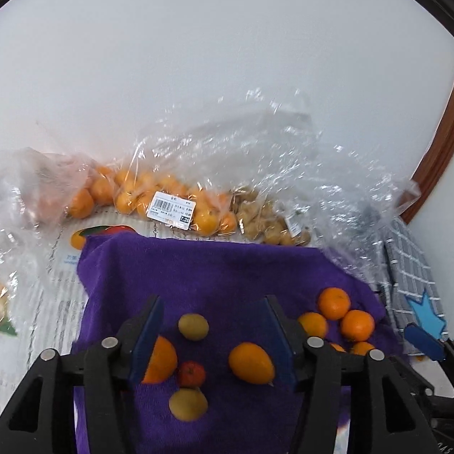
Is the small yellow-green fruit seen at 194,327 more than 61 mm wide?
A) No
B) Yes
A
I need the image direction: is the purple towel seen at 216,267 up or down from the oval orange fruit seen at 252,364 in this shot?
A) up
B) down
A
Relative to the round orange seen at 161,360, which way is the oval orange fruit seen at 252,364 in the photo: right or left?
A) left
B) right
B
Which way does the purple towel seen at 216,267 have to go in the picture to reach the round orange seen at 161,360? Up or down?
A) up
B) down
B
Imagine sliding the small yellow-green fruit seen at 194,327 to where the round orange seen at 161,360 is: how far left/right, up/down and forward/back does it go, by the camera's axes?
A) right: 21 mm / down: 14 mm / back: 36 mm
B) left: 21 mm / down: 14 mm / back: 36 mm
B
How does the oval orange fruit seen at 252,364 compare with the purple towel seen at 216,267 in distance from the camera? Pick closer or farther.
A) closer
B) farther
A
